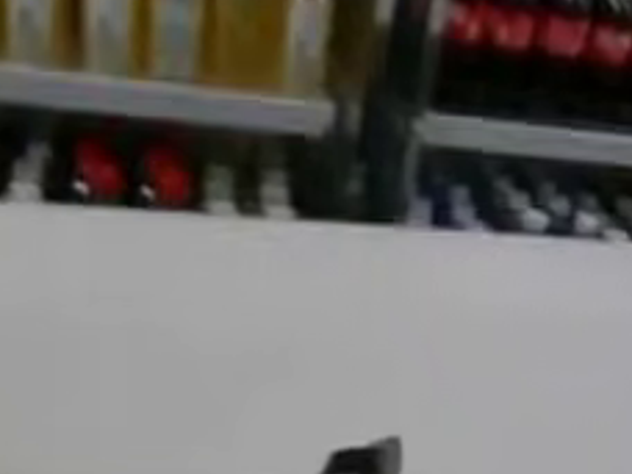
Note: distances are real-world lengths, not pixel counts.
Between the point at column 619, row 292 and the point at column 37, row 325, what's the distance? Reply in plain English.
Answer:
Straight-line distance, the point at column 619, row 292 to the point at column 37, row 325: 35.4 cm.
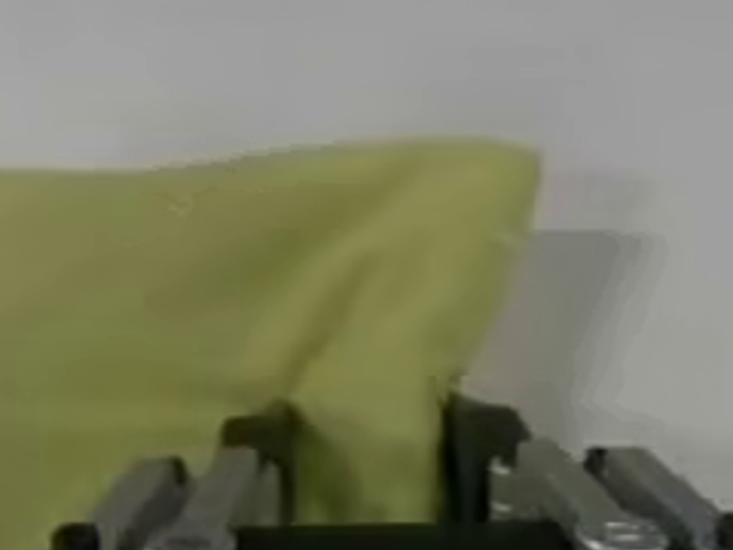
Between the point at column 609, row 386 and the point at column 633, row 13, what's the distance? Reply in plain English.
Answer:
Straight-line distance, the point at column 609, row 386 to the point at column 633, row 13: 18.7 cm.
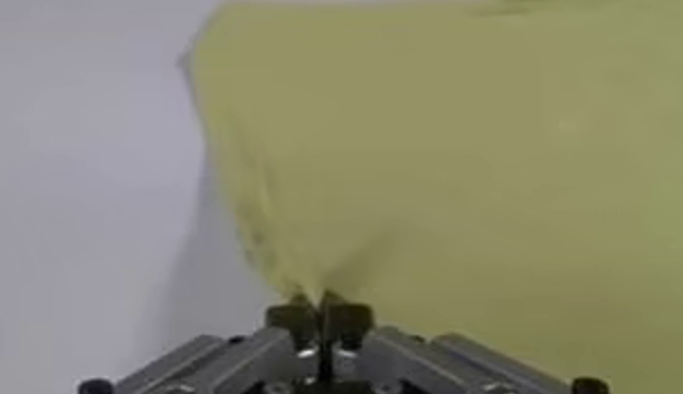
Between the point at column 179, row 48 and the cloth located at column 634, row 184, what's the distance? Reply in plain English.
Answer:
Straight-line distance, the point at column 179, row 48 to the cloth located at column 634, row 184: 30.9 cm.
